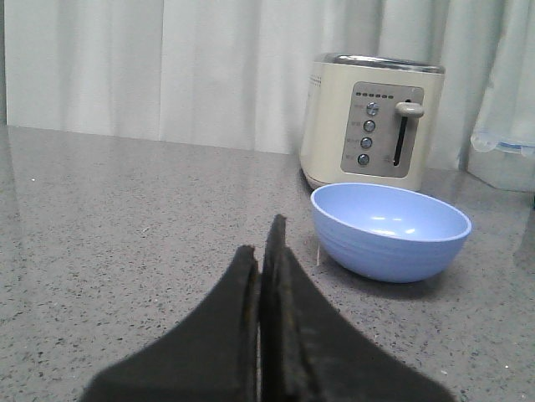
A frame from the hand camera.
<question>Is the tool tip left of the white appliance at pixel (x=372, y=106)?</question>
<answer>Yes</answer>
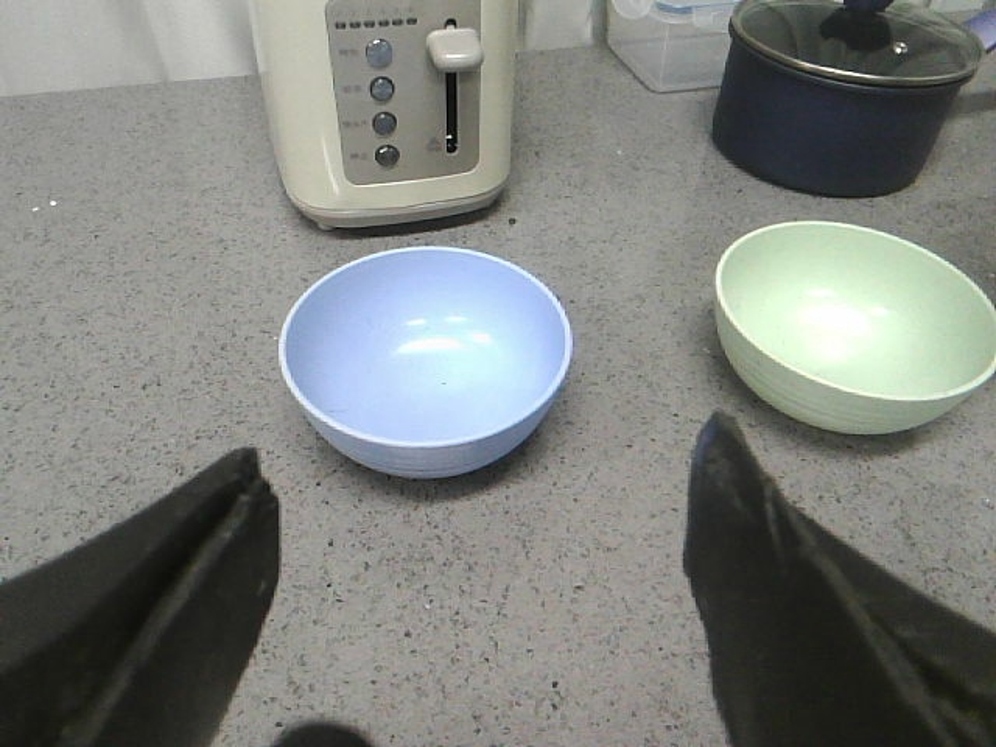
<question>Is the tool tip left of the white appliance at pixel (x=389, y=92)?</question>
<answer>No</answer>
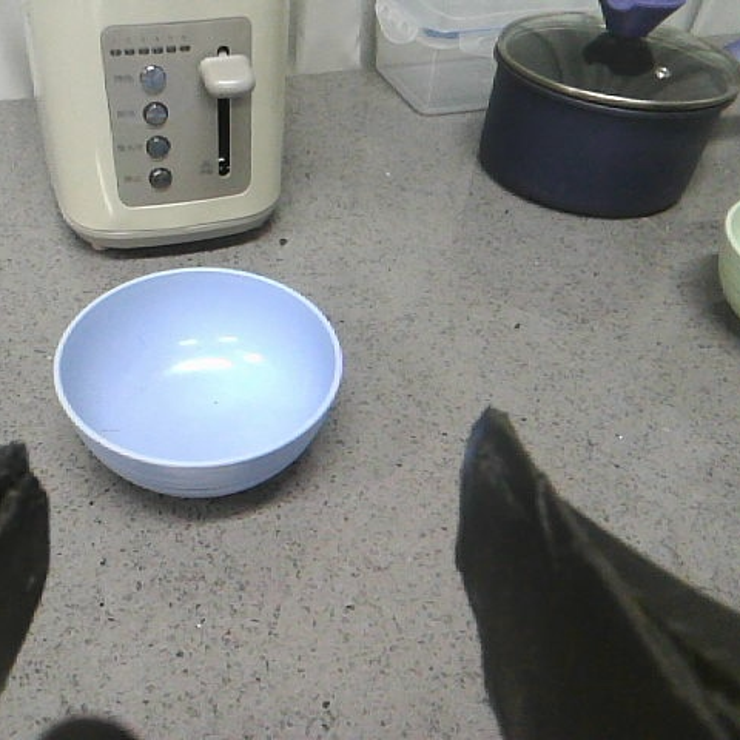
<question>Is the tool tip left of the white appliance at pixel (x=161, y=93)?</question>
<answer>No</answer>
